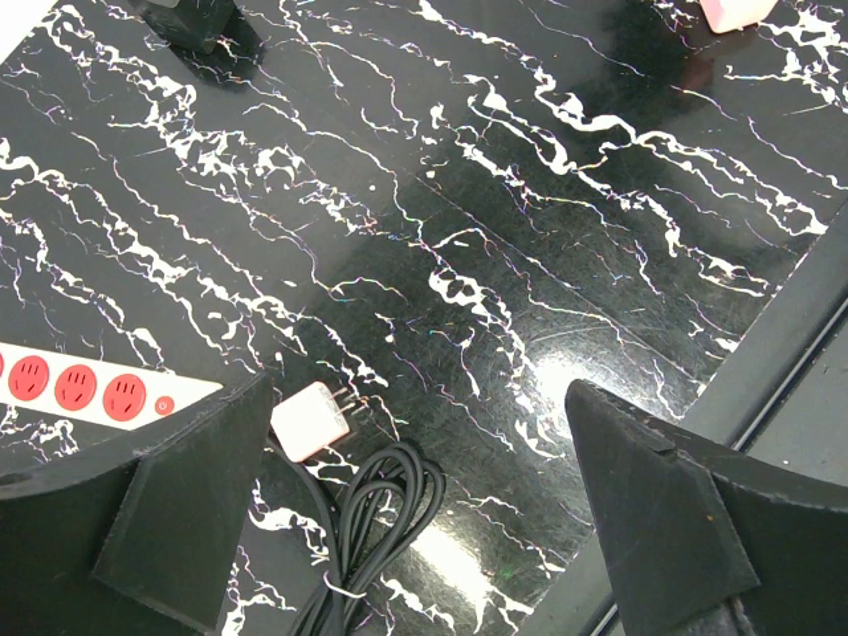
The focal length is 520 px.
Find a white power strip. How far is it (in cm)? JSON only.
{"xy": [107, 394], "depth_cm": 39.0}
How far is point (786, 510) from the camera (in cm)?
6.0
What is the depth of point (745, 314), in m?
0.355
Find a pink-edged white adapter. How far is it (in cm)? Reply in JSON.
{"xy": [308, 423], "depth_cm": 36.4}
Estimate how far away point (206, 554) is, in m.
0.106
